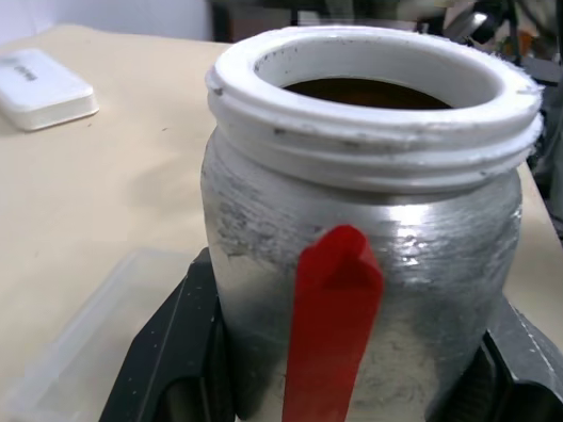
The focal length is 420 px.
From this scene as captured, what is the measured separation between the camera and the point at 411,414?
0.06 m

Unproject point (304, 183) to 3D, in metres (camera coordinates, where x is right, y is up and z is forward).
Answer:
(0.003, 0.003, 0.053)

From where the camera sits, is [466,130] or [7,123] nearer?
[466,130]

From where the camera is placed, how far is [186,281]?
0.07 metres

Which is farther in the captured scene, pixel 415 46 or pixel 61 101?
pixel 61 101

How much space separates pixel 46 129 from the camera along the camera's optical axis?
40.6 cm

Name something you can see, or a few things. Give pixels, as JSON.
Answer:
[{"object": "jar", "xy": [360, 276]}]

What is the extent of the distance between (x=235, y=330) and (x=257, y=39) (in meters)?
0.04

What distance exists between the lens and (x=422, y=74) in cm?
6.7

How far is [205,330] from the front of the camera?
63mm

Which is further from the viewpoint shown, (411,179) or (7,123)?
(7,123)

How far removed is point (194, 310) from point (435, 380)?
1.49 inches

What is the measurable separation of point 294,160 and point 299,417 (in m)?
0.04

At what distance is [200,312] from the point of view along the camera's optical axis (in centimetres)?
6.6

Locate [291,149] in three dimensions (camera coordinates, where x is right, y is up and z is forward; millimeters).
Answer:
(1, 7, 51)

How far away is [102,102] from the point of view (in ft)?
1.51

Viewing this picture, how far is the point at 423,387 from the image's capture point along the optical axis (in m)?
0.06

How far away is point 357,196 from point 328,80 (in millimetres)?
27
